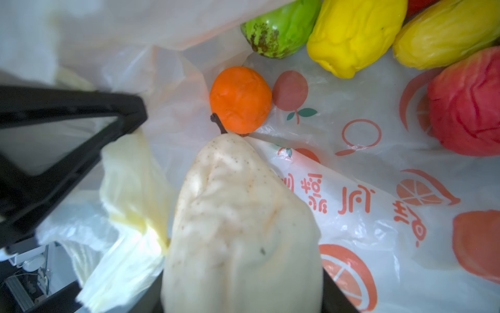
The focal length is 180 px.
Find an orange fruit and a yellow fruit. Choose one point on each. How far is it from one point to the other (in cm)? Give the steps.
Orange fruit: at (240, 94), depth ≈ 18.5 cm
Yellow fruit: at (358, 26), depth ≈ 13.3 cm
Difference in the image plane ≈ 9.7 cm
Depth difference = 18.5 - 13.3 = 5.2 cm
Distance = sqrt(difference in the image plane^2 + depth difference^2) = sqrt(9.7^2 + 5.2^2) = 11.0 cm
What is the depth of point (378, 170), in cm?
18.6
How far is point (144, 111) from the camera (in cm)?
10.5
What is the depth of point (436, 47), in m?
0.132
